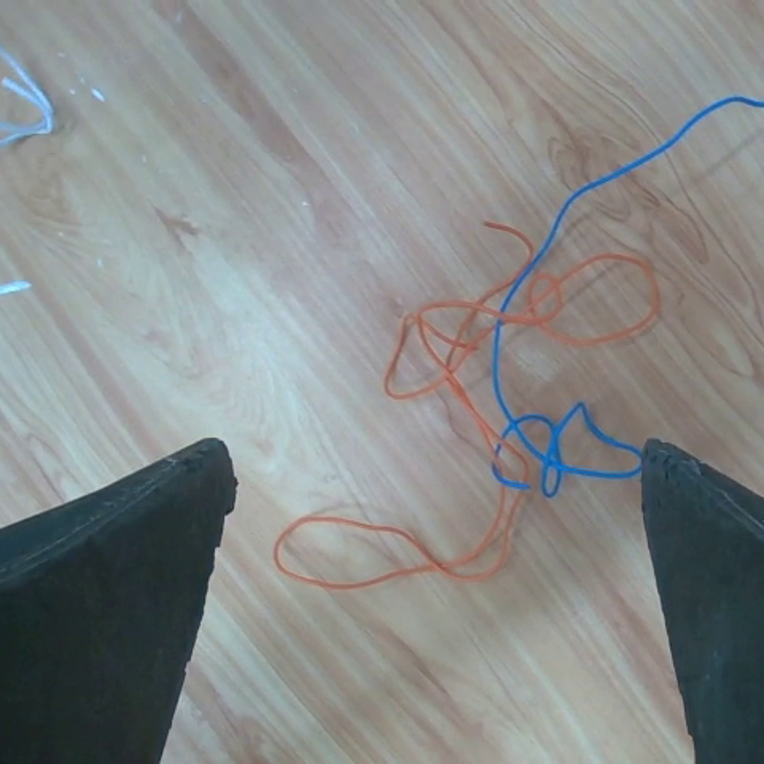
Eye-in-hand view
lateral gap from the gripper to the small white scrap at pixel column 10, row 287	21.5 cm left
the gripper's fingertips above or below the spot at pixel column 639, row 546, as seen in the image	above
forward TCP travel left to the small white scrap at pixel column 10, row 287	16.6 cm
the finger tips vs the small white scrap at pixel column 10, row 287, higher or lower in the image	lower
